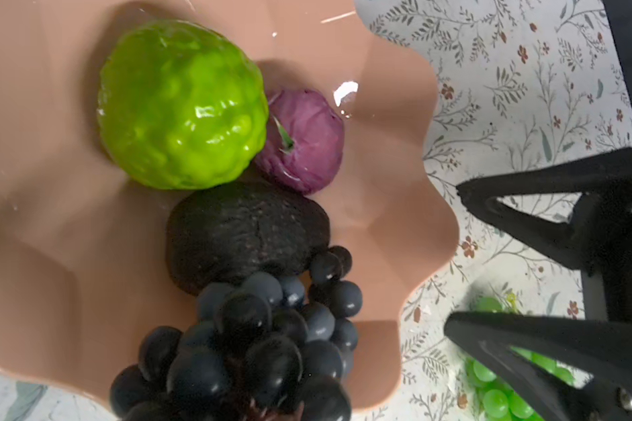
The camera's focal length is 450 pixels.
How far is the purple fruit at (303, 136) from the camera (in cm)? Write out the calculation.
Actual span ~ 5.0 cm
Edge pixels: (291, 188), (314, 90)
Apparent span = sqrt((314 - 291)**2 + (188 - 90)**2) = 101 px
Distance from the camera = focal length * actual span / apparent span = 450 * 5.0 / 101 = 22.3 cm
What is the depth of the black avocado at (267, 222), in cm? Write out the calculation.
Actual span ~ 8.2 cm
Edge pixels: (165, 242), (325, 211)
Apparent span = sqrt((325 - 165)**2 + (242 - 211)**2) = 163 px
Distance from the camera = focal length * actual span / apparent span = 450 * 8.2 / 163 = 22.6 cm
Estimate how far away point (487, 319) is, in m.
0.170
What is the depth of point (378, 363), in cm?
24.6
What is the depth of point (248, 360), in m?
0.129
